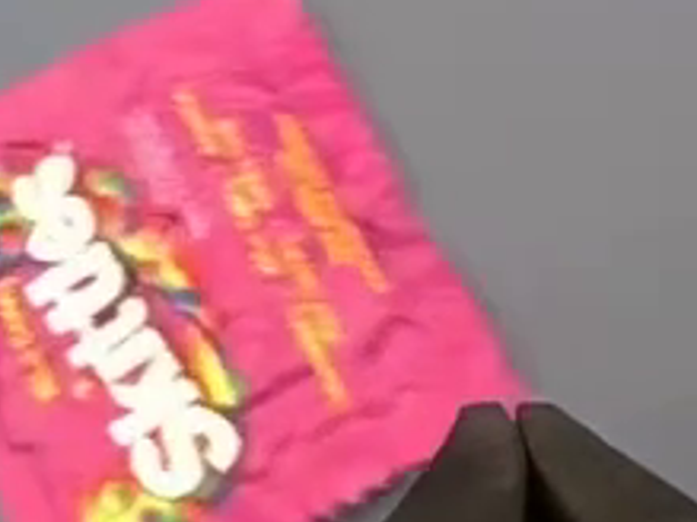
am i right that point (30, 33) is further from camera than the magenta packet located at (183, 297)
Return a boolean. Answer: true
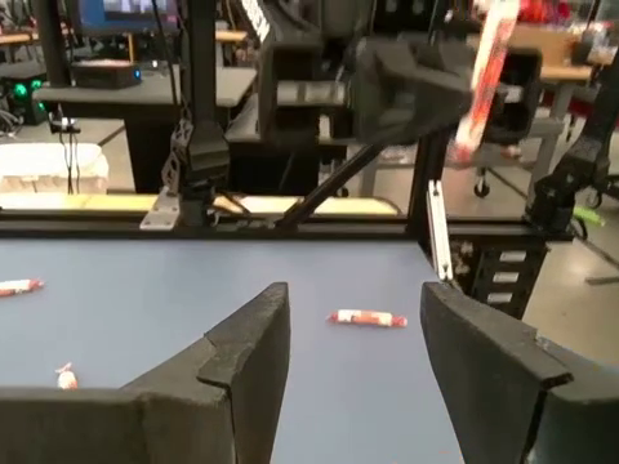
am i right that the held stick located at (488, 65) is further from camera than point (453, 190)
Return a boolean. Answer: false
